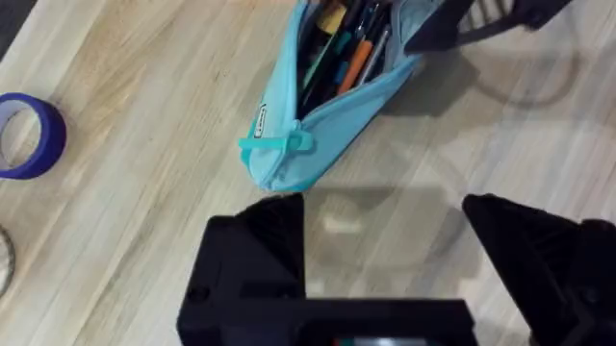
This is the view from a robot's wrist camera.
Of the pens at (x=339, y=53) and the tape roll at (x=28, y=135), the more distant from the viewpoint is the tape roll.
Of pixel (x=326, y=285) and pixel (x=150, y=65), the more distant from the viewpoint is pixel (x=150, y=65).
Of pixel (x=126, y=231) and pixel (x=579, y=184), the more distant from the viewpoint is pixel (x=126, y=231).
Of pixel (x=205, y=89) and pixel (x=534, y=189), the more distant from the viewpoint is pixel (x=205, y=89).
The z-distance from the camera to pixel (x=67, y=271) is 39 centimeters.
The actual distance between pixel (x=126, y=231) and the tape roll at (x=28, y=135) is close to 17 centimeters.
